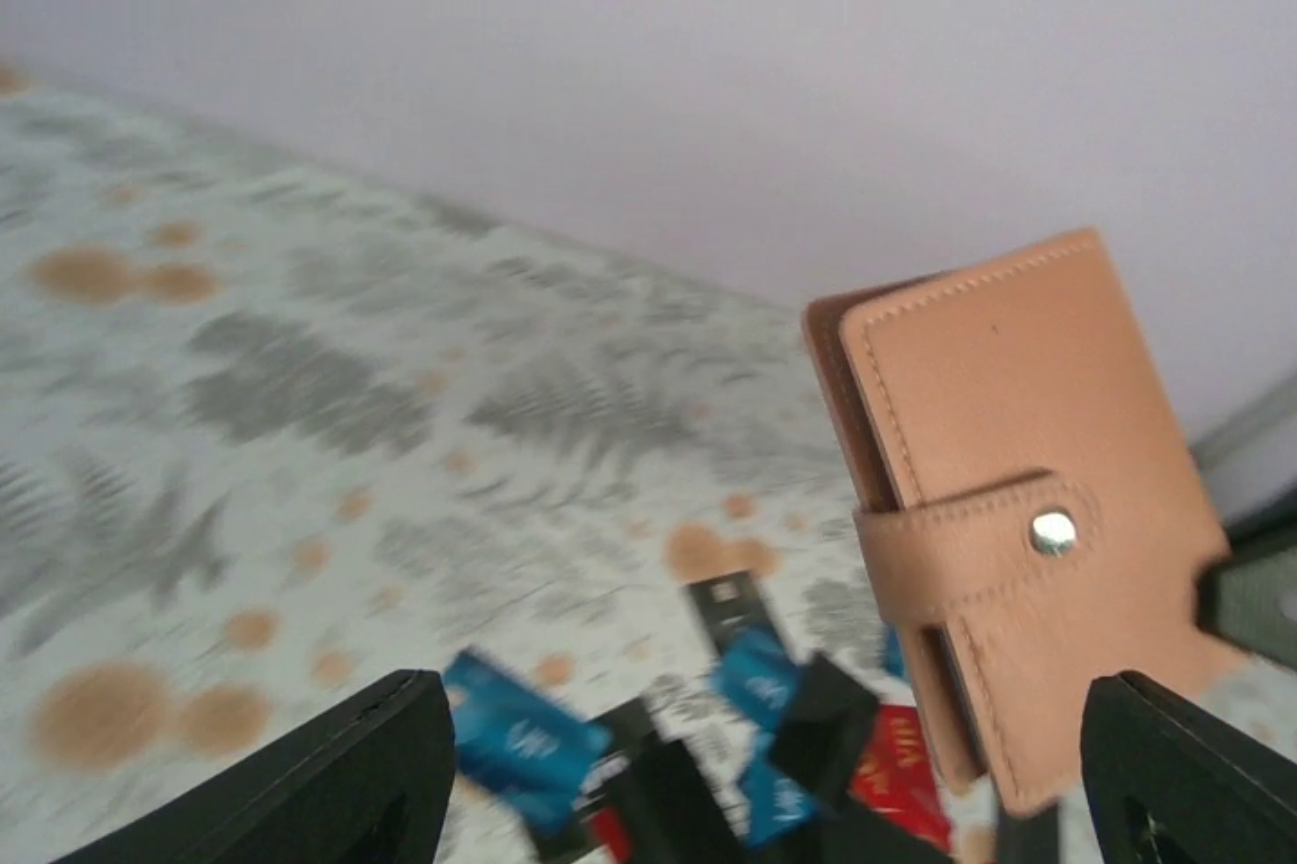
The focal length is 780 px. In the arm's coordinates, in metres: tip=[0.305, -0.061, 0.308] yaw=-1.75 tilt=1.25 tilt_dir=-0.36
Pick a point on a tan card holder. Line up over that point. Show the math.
Tan card holder: at (1041, 536)
Spot straight below the gripper: below the picture
Gap right in the picture ≈ 0.060 m
Gap up in the picture ≈ 0.049 m
Picture right, in the arm's axes = (cos(yaw), sin(yaw)) = (cos(-1.75), sin(-1.75)) = (-0.178, -0.984)
Picture up, in the arm's axes = (-sin(yaw), cos(yaw)) = (0.984, -0.178)
Move = gap right × picture right + gap up × picture up = 0.060 × (-0.178, -0.984) + 0.049 × (0.984, -0.178) = (0.038, -0.068) m
New position = tip + move = (0.305, -0.061) + (0.038, -0.068) = (0.343, -0.129) m
Length of the move = √(0.038² + (-0.068)²) = 0.078 m
Lined up before moving (within 0.02 m)? 0.078 ≥ 0.02, so no
